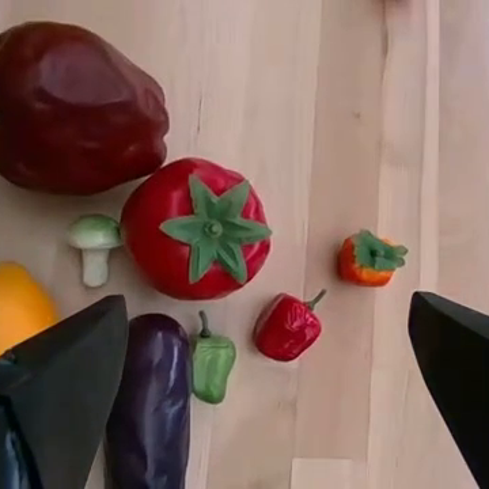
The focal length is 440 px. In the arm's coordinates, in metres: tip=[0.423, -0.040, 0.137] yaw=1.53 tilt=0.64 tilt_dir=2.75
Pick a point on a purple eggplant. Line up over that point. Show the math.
Purple eggplant: pixel (148, 402)
Going straight down, the gripper lands at: (185, 336)
Gap right in the picture ≈ -0.017 m
Gap up in the picture ≈ -0.029 m
Picture right, in the arm's axes = (cos(yaw), sin(yaw)) = (cos(1.53), sin(1.53)) = (0.041, 0.999)
Picture up, in the arm's axes = (-sin(yaw), cos(yaw)) = (-0.999, 0.041)
Move = gap right × picture right + gap up × picture up = -0.017 × (0.041, 0.999) + (-0.029) × (-0.999, 0.041) = (0.028, -0.018) m
New position = tip + move = (0.423, -0.040) + (0.028, -0.018) = (0.451, -0.058) m
Length of the move = √(0.028² + (-0.018)²) = 0.033 m
Lined up before moving (within 0.02 m)? 0.033 ≥ 0.02, so no
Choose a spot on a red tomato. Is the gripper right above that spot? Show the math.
Red tomato: pixel (196, 227)
Going straight down, the gripper lands at: (185, 336)
Gap right in the picture ≈ -0.003 m
Gap up in the picture ≈ 0.044 m
Picture right, in the arm's axes = (cos(yaw), sin(yaw)) = (cos(1.53), sin(1.53)) = (0.041, 0.999)
Picture up, in the arm's axes = (-sin(yaw), cos(yaw)) = (-0.999, 0.041)
Move = gap right × picture right + gap up × picture up = -0.003 × (0.041, 0.999) + 0.044 × (-0.999, 0.041) = (-0.044, -0.001) m
New position = tip + move = (0.423, -0.040) + (-0.044, -0.001) = (0.379, -0.041) m
Length of the move = √((-0.044)² + (-0.001)²) = 0.044 m
Lined up (within 0.02 m)? 0.044 ≥ 0.02, so no
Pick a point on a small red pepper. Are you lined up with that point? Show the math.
Small red pepper: pixel (288, 326)
Going straight down, the gripper lands at: (185, 336)
Gap right in the picture ≈ 0.057 m
Gap up in the picture ≈ 0.006 m
Picture right, in the arm's axes = (cos(yaw), sin(yaw)) = (cos(1.53), sin(1.53)) = (0.041, 0.999)
Picture up, in the arm's axes = (-sin(yaw), cos(yaw)) = (-0.999, 0.041)
Move = gap right × picture right + gap up × picture up = 0.057 × (0.041, 0.999) + 0.006 × (-0.999, 0.041) = (-0.004, 0.057) m
New position = tip + move = (0.423, -0.040) + (-0.004, 0.057) = (0.419, 0.017) m
Length of the move = √((-0.004)² + 0.057²) = 0.057 m
Lined up (within 0.02 m)? 0.057 ≥ 0.02, so no
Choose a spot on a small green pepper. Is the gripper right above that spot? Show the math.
Small green pepper: pixel (211, 367)
Going straight down, the gripper lands at: (185, 336)
Gap right in the picture ≈ 0.016 m
Gap up in the picture ≈ -0.014 m
Picture right, in the arm's axes = (cos(yaw), sin(yaw)) = (cos(1.53), sin(1.53)) = (0.041, 0.999)
Picture up, in the arm's axes = (-sin(yaw), cos(yaw)) = (-0.999, 0.041)
Move = gap right × picture right + gap up × picture up = 0.016 × (0.041, 0.999) + (-0.014) × (-0.999, 0.041) = (0.015, 0.015) m
New position = tip + move = (0.423, -0.040) + (0.015, 0.015) = (0.438, -0.025) m
Length of the move = √(0.015² + 0.015²) = 0.021 m
Lined up (within 0.02 m)? 0.021 ≥ 0.02, so no
